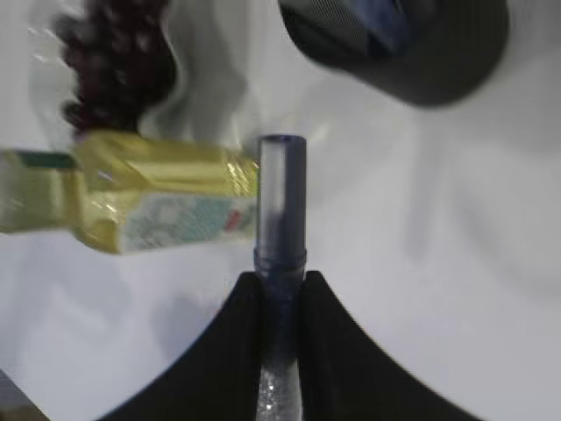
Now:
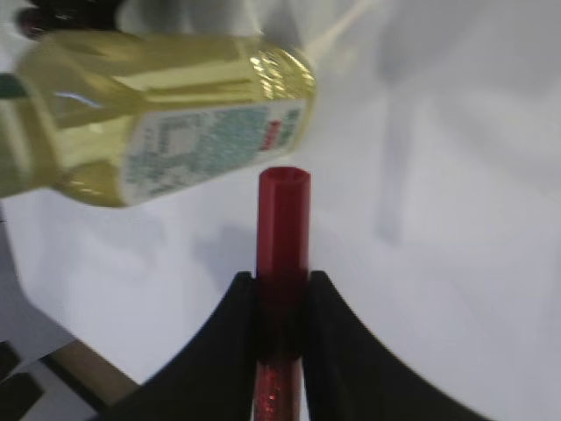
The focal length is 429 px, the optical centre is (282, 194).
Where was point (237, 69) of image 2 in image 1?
[217, 170]
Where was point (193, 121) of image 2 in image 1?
[178, 202]
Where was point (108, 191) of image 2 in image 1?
[108, 241]
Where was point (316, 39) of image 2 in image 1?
hidden
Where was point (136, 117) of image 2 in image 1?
[141, 194]
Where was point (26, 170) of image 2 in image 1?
[59, 217]
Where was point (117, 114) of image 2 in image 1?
[129, 189]
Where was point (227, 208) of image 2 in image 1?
[190, 278]
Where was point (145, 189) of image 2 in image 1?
[136, 243]
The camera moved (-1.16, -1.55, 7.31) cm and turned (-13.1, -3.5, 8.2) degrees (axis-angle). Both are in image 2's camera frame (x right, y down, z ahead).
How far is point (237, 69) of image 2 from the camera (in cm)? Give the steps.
In image 1: (217, 170)
Lens distortion: small
With the camera's turn undone = (217, 170) rotated by (13.1, 3.5, -8.2) degrees = (232, 78)
Disparity in y = 78 - 69 = 9 px, too small to triangulate
Depth by eye ≈ 20.3 cm
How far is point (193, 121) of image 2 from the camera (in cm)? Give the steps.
In image 1: (178, 202)
Lens distortion: small
With the camera's turn undone = (178, 202) rotated by (13.1, 3.5, -8.2) degrees = (199, 117)
Disparity in x = 199 - 193 = 6 px, too small to triangulate
Depth by eye ≈ 17.5 cm
